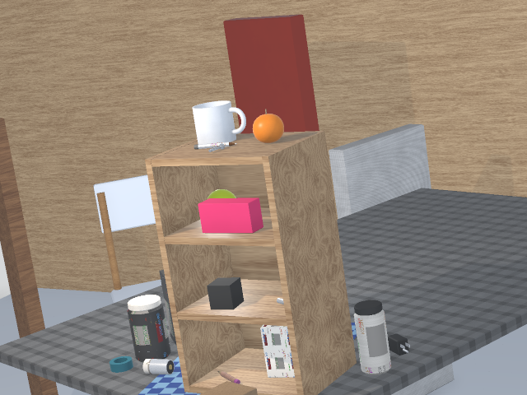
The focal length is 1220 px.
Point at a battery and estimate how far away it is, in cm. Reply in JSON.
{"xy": [158, 366], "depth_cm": 266.6}
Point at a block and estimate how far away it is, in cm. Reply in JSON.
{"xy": [230, 216], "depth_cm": 241.5}
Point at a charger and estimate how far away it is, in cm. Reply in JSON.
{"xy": [398, 344], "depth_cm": 257.8}
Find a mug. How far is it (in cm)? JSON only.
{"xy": [216, 122], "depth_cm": 248.3}
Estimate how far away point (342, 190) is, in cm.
391.4
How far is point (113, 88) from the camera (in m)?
5.67
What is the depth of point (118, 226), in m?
4.36
